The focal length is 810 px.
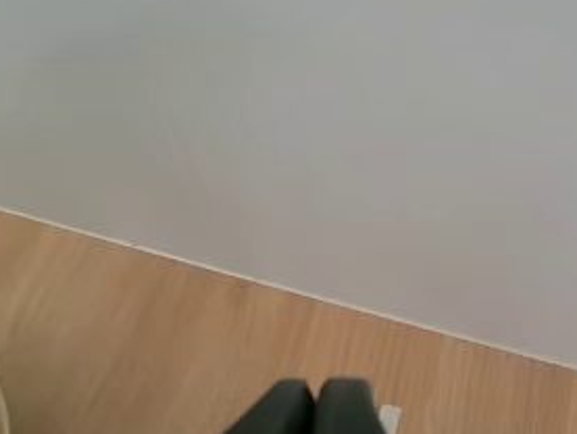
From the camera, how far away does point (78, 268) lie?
533 mm

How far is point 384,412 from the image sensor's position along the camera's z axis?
18.41 inches

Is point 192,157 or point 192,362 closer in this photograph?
point 192,157

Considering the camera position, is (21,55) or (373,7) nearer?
(373,7)

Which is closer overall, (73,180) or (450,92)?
(450,92)

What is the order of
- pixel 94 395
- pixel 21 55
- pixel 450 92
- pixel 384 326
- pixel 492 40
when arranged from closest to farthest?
pixel 492 40 → pixel 450 92 → pixel 21 55 → pixel 94 395 → pixel 384 326

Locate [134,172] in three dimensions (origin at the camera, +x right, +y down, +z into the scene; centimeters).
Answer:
(-8.8, -2.6, 48.7)

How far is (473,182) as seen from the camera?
15.80 inches

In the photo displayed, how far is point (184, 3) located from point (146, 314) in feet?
0.685

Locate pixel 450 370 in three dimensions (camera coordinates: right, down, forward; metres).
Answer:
(0.099, 0.094, 0.487)

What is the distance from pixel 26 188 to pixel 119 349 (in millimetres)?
123

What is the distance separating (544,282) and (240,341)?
185 mm

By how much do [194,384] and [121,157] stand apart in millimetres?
137

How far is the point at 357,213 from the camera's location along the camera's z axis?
449mm

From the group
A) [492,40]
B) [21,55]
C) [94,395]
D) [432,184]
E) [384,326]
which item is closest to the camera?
[492,40]

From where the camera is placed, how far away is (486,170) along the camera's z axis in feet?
1.287

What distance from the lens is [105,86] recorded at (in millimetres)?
440

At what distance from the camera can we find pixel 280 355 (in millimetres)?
494

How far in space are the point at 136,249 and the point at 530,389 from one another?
26.5cm

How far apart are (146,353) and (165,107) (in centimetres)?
15.0

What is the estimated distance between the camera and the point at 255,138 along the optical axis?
16.99 inches

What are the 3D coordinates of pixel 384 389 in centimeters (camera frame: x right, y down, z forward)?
(5.7, 10.2, 47.9)

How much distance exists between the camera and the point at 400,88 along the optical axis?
37.2 centimetres
